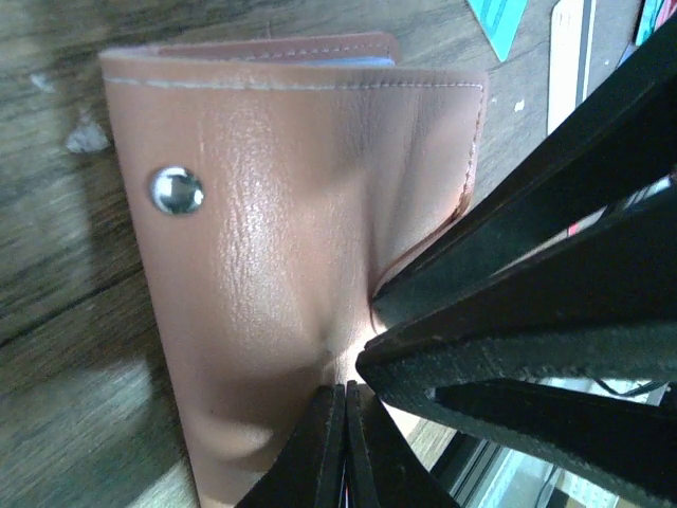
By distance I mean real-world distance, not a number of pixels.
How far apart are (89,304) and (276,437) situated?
0.047 m

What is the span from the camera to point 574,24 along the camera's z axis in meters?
0.186

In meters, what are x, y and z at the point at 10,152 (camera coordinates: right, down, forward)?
(-0.042, -0.013, 0.052)

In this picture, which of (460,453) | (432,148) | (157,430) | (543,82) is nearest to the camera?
(157,430)

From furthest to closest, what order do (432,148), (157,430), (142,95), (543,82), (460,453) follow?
(460,453) → (543,82) → (432,148) → (157,430) → (142,95)

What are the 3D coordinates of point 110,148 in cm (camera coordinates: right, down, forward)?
(-3.4, -1.6, 6.0)

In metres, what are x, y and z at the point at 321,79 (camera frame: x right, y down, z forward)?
(-0.004, -0.033, 0.076)

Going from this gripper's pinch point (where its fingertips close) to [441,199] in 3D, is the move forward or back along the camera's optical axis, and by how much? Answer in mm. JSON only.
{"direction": "forward", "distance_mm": 32}

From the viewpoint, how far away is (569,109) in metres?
0.214

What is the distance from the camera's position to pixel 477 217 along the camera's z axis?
0.080 m

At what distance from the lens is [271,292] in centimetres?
7.7

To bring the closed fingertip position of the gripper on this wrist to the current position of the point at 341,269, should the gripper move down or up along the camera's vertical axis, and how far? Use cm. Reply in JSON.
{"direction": "up", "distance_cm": 3.2}

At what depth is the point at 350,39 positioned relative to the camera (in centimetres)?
8.7

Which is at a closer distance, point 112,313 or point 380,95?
point 112,313

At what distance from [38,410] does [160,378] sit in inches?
0.75

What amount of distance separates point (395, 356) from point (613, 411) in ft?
0.120

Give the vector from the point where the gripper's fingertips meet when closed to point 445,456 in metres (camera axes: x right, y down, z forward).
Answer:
(0.061, 0.083, 0.149)

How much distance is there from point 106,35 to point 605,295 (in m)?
0.072

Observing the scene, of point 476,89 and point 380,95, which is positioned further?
point 476,89

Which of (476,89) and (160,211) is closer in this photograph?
(160,211)

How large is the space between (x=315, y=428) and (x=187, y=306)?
0.030 meters

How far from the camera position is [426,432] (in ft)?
0.625

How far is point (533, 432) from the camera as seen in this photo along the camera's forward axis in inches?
2.79

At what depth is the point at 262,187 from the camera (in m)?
0.070

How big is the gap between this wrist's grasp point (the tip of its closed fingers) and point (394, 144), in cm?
6.3

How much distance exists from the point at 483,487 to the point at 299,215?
0.294 meters

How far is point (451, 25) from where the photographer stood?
116 mm
